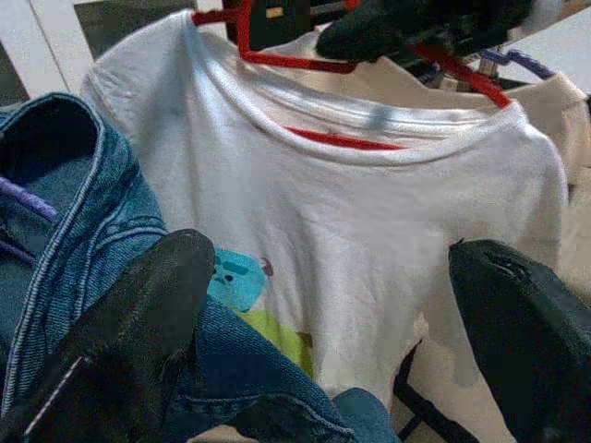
Behind the spot at 489,221, at a greater camera distance, sits the T-shirt @ 352,240, by 5.3 centimetres.
The distance from the camera to the spot at 479,49 exceeds that to the spot at 198,391 by 9.5 centimetres.
The camera sees the spot at 199,318 at a depth of 9.8 centimetres.
distance from the spot at 489,221 to the T-shirt @ 352,240 is roughly 10.5 centimetres
The spot at 40,335 sits 9.3 centimetres from the camera.
